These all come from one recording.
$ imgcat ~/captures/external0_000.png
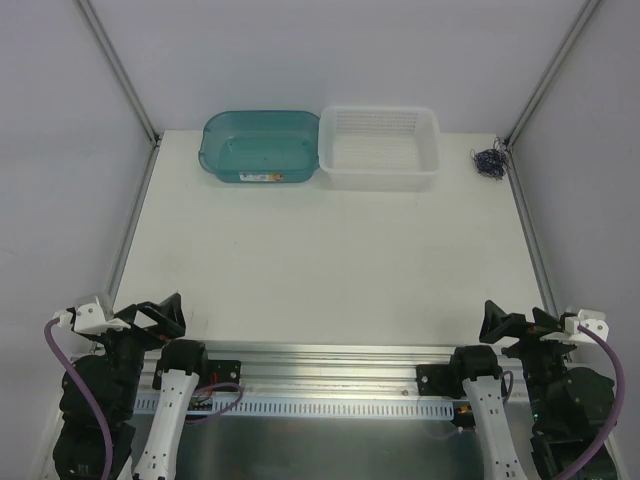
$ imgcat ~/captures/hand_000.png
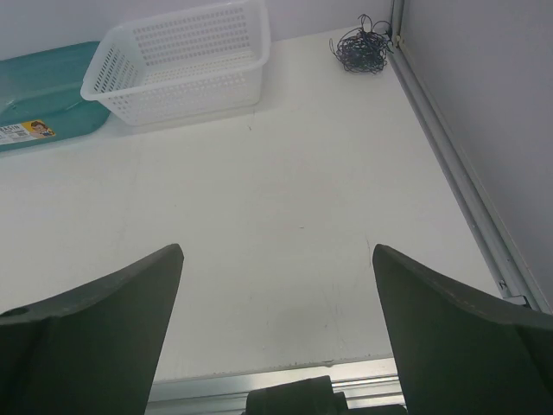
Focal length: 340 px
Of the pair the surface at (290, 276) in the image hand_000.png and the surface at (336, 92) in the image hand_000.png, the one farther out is the surface at (336, 92) in the image hand_000.png.
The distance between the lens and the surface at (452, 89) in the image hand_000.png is fifty-nine centimetres.
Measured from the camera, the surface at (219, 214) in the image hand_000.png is fifty-three centimetres away.
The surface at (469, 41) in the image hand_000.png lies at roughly fifty-one centimetres from the camera.
